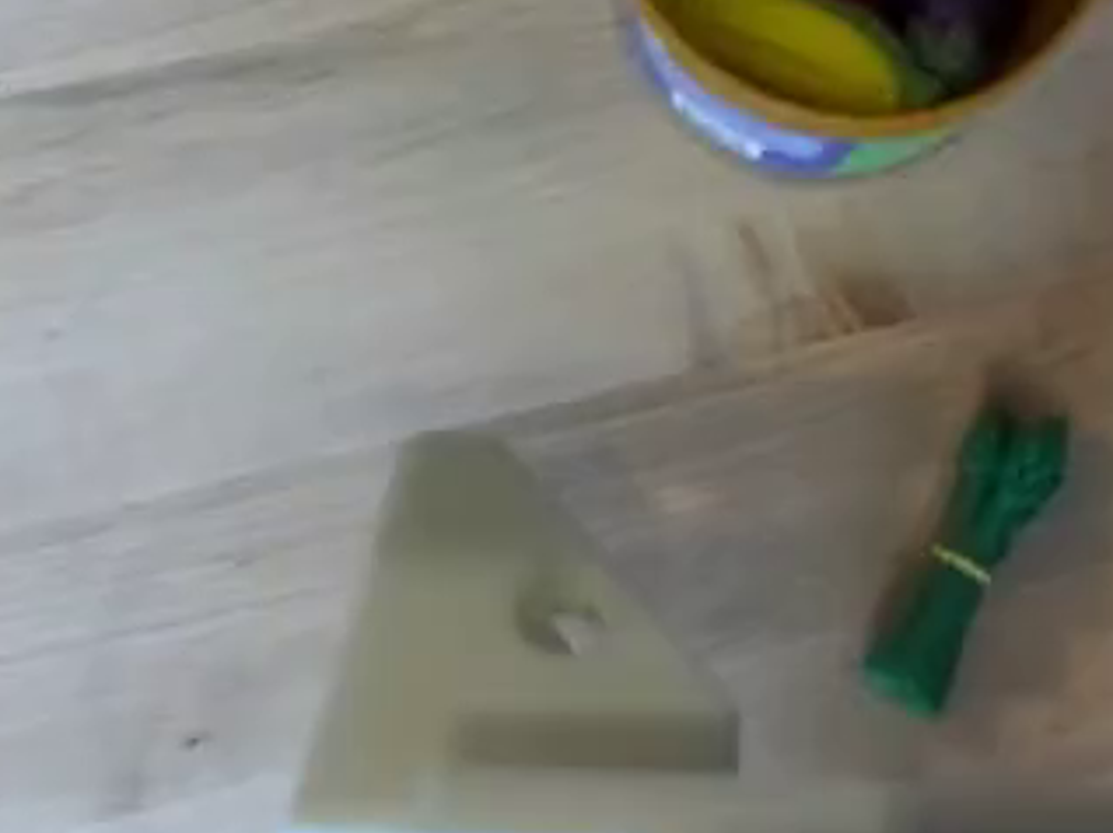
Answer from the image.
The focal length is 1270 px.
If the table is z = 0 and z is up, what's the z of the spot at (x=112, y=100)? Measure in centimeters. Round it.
about 0 centimetres
